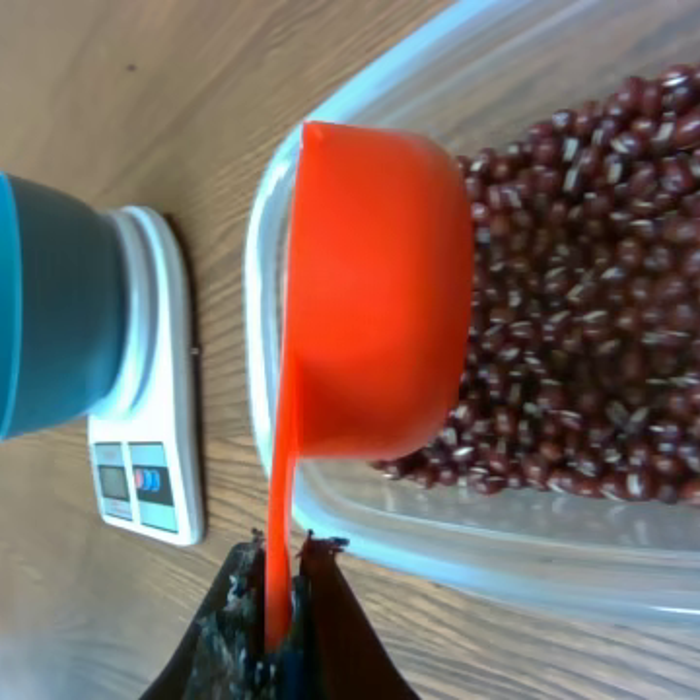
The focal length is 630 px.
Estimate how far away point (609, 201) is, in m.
0.14
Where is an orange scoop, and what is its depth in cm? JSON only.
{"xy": [378, 249], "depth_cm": 9.4}
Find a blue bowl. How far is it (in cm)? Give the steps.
Position in the image: (51, 273)
Edge pixels: (50, 189), (50, 424)
Apparent size = 424 - 189 = 235 px
Actual size ~ 13.8 cm
Distance = focal length * actual size / apparent size = 630 * 13.8 / 235 = 37.0 cm
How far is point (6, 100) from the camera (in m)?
0.73
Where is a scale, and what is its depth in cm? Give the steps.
Position in the image: (140, 420)
Edge pixels: (133, 206), (148, 535)
Apparent size = sqrt((148 - 133)**2 + (535 - 206)**2) = 329 px
Actual size ~ 21.5 cm
Distance = focal length * actual size / apparent size = 630 * 21.5 / 329 = 41.2 cm
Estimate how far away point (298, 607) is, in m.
0.08
